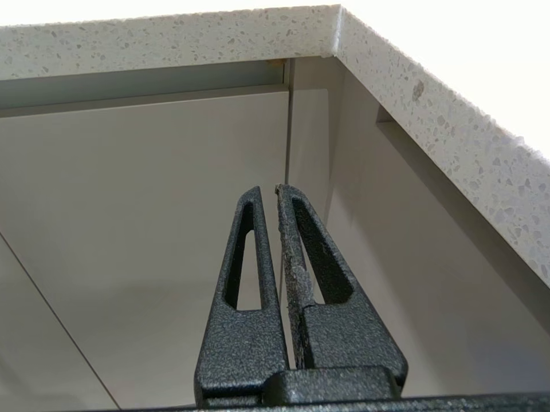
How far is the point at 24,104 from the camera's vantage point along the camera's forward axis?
0.993ft

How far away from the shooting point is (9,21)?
0.244m

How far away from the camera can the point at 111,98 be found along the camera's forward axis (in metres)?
0.315

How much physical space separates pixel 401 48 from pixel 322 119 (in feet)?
0.514

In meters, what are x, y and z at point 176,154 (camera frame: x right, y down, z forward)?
(-0.097, -0.050, 0.355)

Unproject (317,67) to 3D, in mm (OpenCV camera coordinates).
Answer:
(35, -119, 320)

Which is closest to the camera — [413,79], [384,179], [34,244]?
[413,79]

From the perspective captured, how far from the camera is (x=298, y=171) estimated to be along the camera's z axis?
397 millimetres

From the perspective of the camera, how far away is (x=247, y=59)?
0.960 ft

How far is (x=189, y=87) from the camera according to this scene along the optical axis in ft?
1.061

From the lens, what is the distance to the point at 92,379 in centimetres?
59.9

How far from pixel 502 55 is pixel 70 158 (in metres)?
0.339

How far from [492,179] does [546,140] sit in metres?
0.023

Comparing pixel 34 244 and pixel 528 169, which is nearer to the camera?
pixel 528 169

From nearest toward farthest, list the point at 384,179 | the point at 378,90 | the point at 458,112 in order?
1. the point at 458,112
2. the point at 378,90
3. the point at 384,179

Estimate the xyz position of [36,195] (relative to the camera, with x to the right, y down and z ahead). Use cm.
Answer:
(-24.0, -1.0, 35.3)

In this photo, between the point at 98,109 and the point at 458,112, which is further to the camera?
the point at 98,109

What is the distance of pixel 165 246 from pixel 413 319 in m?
0.280

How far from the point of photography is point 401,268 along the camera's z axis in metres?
0.280

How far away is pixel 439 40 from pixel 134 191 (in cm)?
29.7

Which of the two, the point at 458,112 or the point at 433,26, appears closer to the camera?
the point at 458,112

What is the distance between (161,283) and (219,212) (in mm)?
139

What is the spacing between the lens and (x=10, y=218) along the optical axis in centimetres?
36.3
